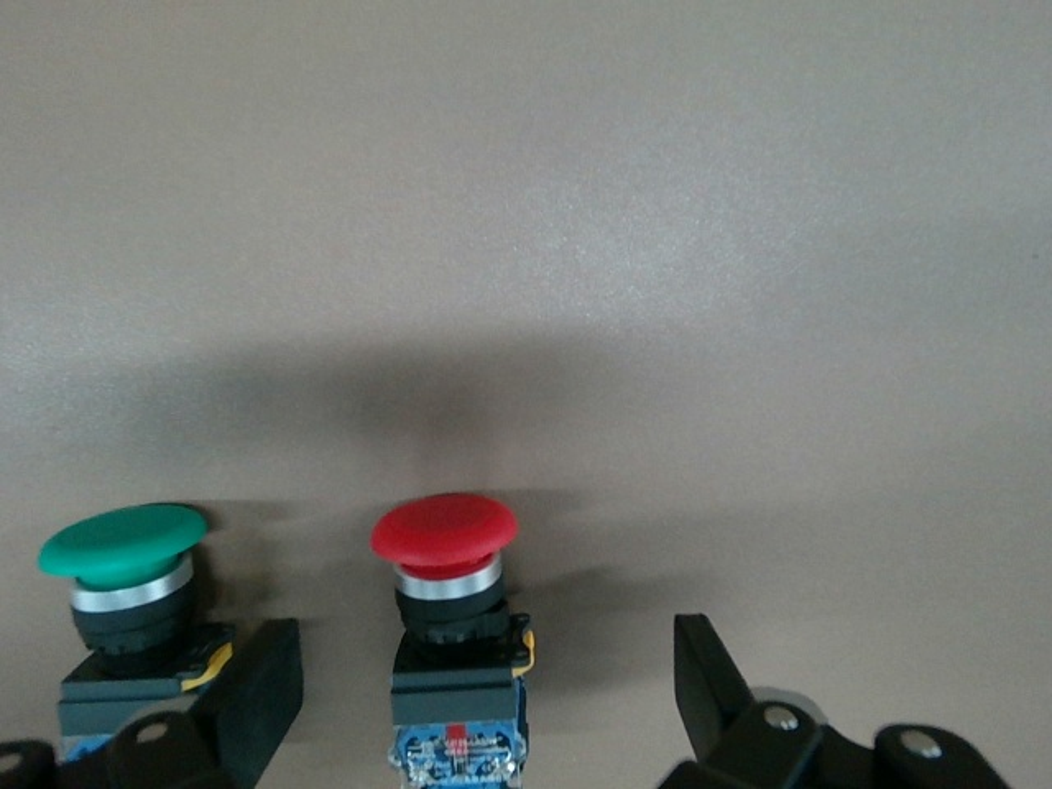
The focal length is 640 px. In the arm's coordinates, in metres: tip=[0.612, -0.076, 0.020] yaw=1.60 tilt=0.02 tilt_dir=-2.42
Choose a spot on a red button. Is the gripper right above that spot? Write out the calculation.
Red button: at (447, 535)
Going straight down, the gripper lands at: (489, 617)
Offset right in the picture ≈ -0.010 m
Offset up in the picture ≈ 0.024 m
Picture right, in the arm's axes = (cos(yaw), sin(yaw)) = (cos(1.60), sin(1.60)) = (-0.029, 1.000)
Picture up, in the arm's axes = (-sin(yaw), cos(yaw)) = (-1.000, -0.029)
Move = offset right × picture right + offset up × picture up = -0.010 × (-0.029, 1.000) + 0.024 × (-1.000, -0.029) = (-0.024, -0.011) m
Target = tip + move = (0.612, -0.076) + (-0.024, -0.011) = (0.588, -0.087) m
Distance to move = √((-0.024)² + (-0.011)²) = 0.026 m
Lined up (within 0.02 m)? 0.026 ≥ 0.02, so no
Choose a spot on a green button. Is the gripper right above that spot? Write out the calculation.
Green button: at (119, 549)
Going straight down, the gripper lands at: (489, 617)
Offset right in the picture ≈ -0.095 m
Offset up in the picture ≈ 0.022 m
Picture right, in the arm's axes = (cos(yaw), sin(yaw)) = (cos(1.60), sin(1.60)) = (-0.029, 1.000)
Picture up, in the arm's axes = (-sin(yaw), cos(yaw)) = (-1.000, -0.029)
Move = offset right × picture right + offset up × picture up = -0.095 × (-0.029, 1.000) + 0.022 × (-1.000, -0.029) = (-0.019, -0.096) m
Target = tip + move = (0.612, -0.076) + (-0.019, -0.096) = (0.593, -0.172) m
Distance to move = √((-0.019)² + (-0.096)²) = 0.098 m
Lined up (within 0.02 m)? 0.098 ≥ 0.02, so no
